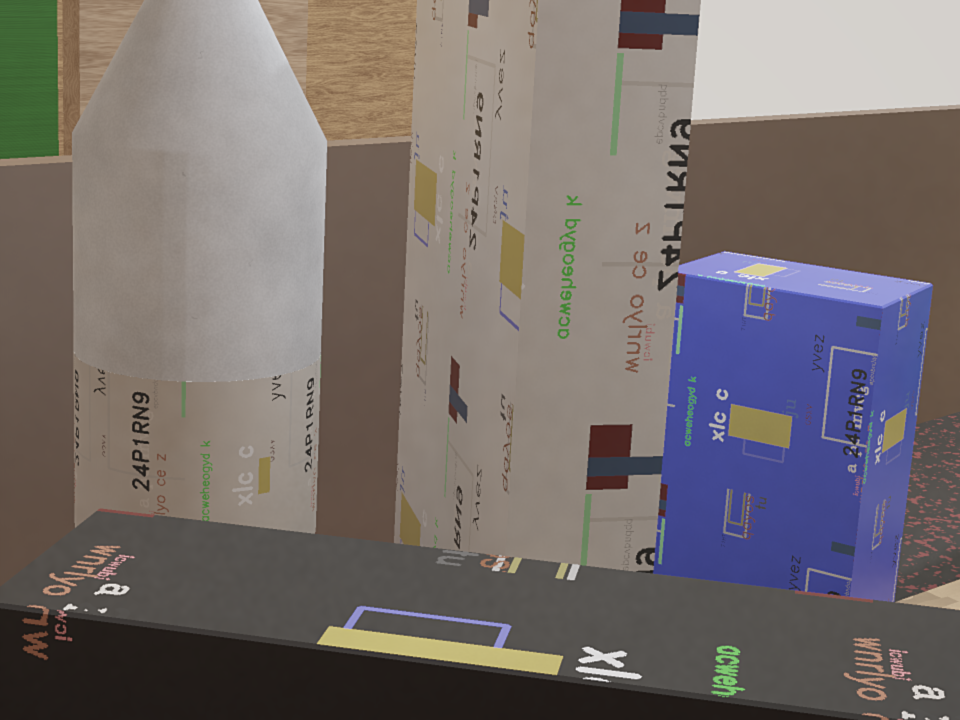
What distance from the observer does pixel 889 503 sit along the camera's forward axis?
27.82 inches

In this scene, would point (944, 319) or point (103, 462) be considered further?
point (944, 319)

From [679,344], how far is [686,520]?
0.252 feet

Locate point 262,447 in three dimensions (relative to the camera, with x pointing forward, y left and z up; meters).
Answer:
(0.577, 0.075, -0.030)

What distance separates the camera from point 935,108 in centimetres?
133.1

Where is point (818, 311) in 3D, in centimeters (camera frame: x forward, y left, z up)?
(66.7, -13.5, 1.9)

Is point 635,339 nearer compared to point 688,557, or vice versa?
point 635,339

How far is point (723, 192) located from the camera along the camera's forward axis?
1150mm

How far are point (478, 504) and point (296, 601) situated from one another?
0.27 metres

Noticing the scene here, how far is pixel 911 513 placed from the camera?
0.95 m

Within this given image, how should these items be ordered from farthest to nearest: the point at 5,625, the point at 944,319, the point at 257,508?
the point at 944,319
the point at 257,508
the point at 5,625

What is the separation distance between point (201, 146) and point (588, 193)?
0.418ft

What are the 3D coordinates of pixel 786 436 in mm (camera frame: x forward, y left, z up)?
(684, -126, -31)

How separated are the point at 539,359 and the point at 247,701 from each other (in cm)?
24.7

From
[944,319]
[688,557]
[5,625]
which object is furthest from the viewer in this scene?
[944,319]

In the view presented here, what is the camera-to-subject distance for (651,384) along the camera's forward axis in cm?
57.0

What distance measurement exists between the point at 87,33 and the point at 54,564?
1.68 metres

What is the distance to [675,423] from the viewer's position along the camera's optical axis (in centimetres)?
71.1

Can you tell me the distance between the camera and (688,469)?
711 mm

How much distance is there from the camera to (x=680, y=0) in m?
0.54

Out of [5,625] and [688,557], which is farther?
[688,557]

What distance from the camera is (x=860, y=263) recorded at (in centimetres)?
129.0

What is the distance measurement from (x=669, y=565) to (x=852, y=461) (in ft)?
0.33
